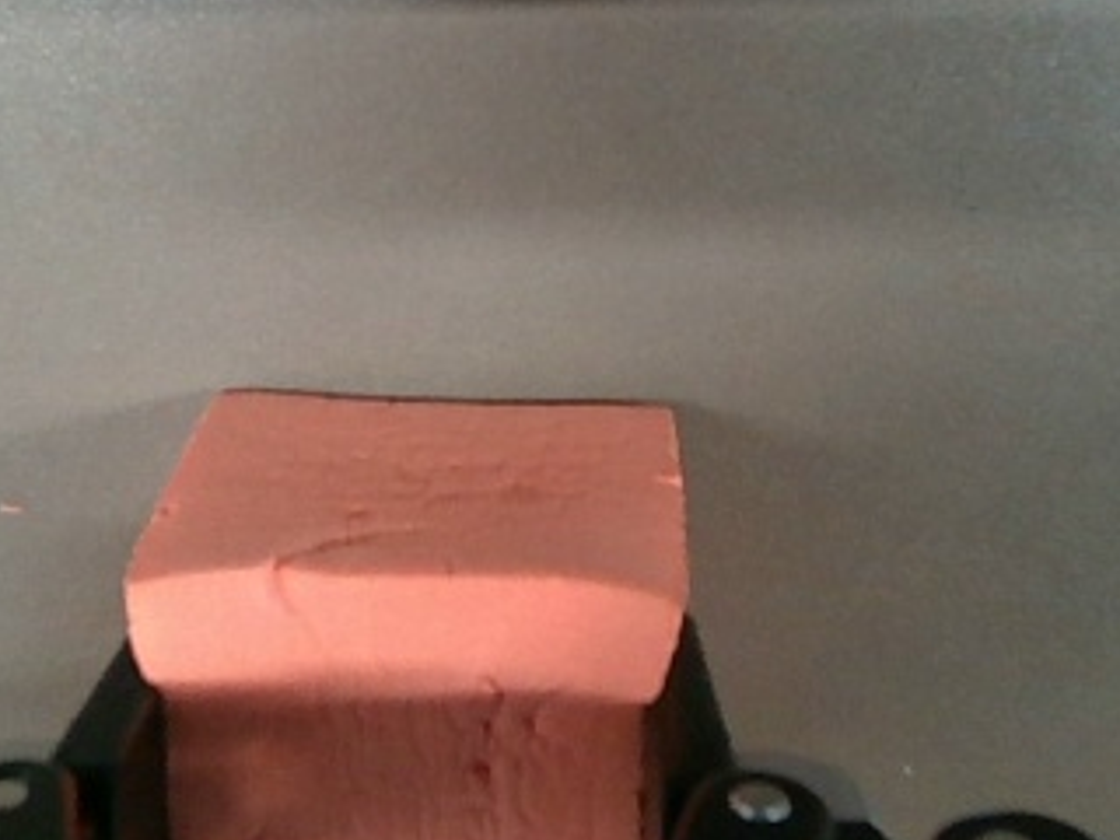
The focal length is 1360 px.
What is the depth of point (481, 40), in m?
0.18
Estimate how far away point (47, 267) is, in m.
0.19
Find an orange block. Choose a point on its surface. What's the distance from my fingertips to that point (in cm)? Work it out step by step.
Where the fingertips would meet: pixel (416, 734), depth ≈ 16.4 cm
Orange block: pixel (407, 607), depth ≈ 13.8 cm
Ahead = object depth − fingertip depth = 13.8 − 16.4 = -2.6 cm
Right of the fingertips ≈ 0.1 cm
Down from the fingertips ≈ -2.3 cm
Total distance = √(ahead² + right² + down²) = √((-2.6)² + 0.1² + (-2.3)²) = 3.5 cm
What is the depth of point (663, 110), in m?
0.19
